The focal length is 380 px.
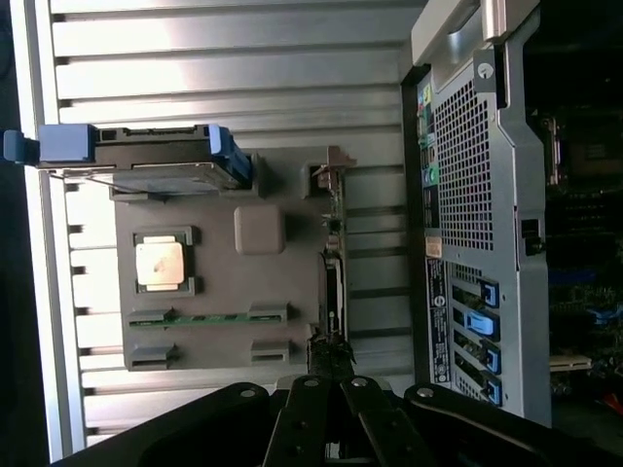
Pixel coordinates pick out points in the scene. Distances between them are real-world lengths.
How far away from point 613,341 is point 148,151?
0.436 meters

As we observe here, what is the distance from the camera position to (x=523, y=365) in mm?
208

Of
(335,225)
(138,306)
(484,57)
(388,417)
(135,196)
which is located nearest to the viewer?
(388,417)

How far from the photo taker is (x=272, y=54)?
1.190ft

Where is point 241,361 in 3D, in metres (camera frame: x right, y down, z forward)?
(-0.066, 0.119, 0.368)

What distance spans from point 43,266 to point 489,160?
39.5 centimetres

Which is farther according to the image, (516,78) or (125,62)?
(125,62)

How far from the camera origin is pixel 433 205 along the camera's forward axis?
32.8 cm

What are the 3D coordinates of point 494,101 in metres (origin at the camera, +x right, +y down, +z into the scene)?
(0.106, -0.078, 0.219)

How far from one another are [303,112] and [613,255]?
1.069 feet

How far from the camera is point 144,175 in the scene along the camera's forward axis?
0.778 feet

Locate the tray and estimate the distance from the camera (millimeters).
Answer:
(220, 287), 365 millimeters

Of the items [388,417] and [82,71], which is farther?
[82,71]

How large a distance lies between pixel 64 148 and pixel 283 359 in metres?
0.238

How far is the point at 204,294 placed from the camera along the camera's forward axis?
1.195ft

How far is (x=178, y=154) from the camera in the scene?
0.696ft

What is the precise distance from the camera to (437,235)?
325mm

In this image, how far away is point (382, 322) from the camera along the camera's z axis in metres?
0.375
